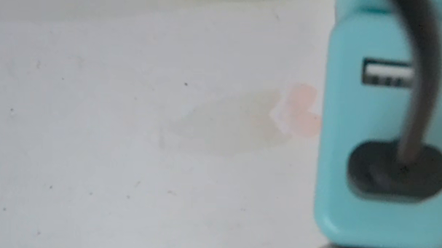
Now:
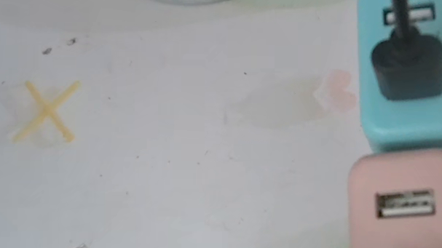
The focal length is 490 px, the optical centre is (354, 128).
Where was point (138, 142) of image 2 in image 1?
[51, 168]
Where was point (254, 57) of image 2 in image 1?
[197, 64]
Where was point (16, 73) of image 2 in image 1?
out of view
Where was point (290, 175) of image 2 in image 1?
[241, 214]
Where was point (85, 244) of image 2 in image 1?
out of view
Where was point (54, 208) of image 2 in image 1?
out of view
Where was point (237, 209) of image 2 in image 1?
out of view
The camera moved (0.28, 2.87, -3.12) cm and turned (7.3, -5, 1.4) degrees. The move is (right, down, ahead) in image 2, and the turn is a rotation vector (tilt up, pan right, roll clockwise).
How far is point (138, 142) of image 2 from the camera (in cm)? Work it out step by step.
Match in image 1: (51, 168)
Lens distortion: small
Corrected for the turn = (51, 168) rotated by (-7.3, 5, -1.4) degrees = (104, 235)
Parallax in y = 235 - 142 = 93 px
Pixels from centre = 235 - 128 = 107 px
Depth = (focal length * move down - pixels from centre * move ahead) / parallax = (490 * 2.87 - 107 * (-3.12)) / 93 = (1406.3 - (-333.84)) / 93 = 1740.14 / 93 = 18.7 cm
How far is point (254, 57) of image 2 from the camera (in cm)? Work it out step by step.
Match in image 1: (197, 64)
Lens distortion: small, but non-square pixels can throw off triangulation
Depth ~ 19.6 cm
